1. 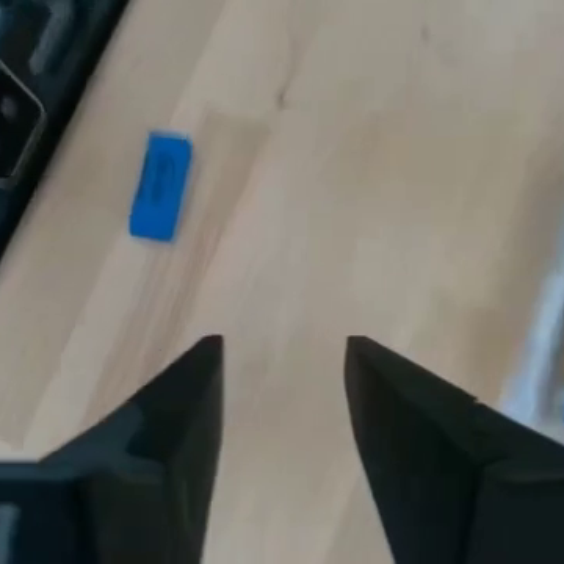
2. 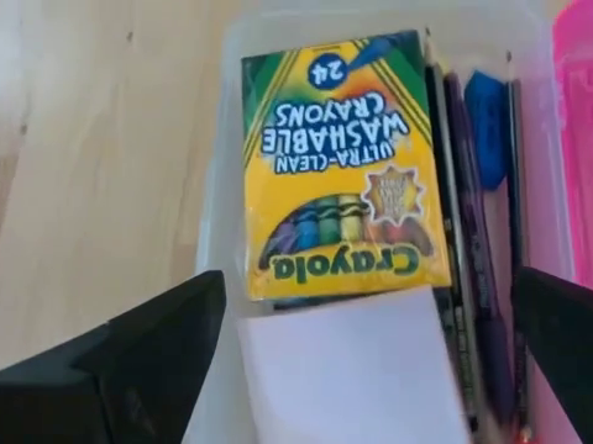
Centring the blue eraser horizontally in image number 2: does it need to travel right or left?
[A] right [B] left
[B] left
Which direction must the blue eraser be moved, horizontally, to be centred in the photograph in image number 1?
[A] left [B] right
[B] right
